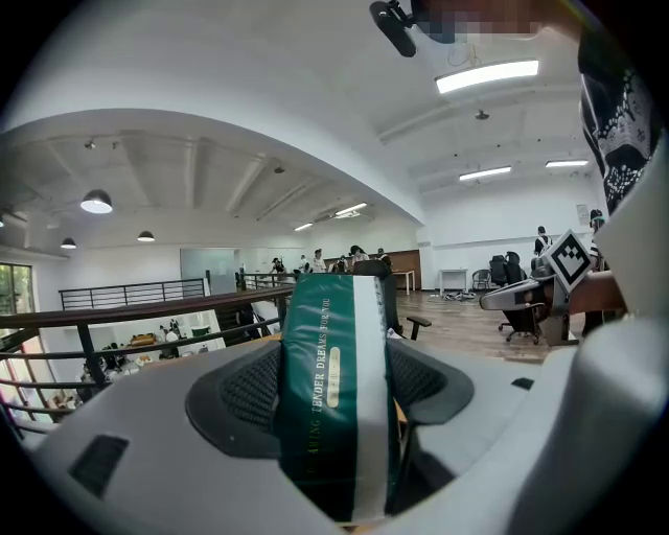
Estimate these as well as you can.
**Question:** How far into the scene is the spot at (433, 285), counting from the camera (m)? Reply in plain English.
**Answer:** I'd estimate 4.51 m.

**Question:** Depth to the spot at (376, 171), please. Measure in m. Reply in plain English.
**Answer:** It's roughly 2.27 m from the lens.

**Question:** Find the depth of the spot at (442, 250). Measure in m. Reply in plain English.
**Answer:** Depth: 4.24 m.

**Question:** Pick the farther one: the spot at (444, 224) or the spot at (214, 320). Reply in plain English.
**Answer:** That's the spot at (444, 224).

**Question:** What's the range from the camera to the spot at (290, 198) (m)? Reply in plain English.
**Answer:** It's roughly 4.72 m from the lens.

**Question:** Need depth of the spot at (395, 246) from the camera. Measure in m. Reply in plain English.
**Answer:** About 5.31 m.

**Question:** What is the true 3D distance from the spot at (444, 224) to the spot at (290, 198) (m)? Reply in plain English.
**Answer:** Approximately 4.87 m.

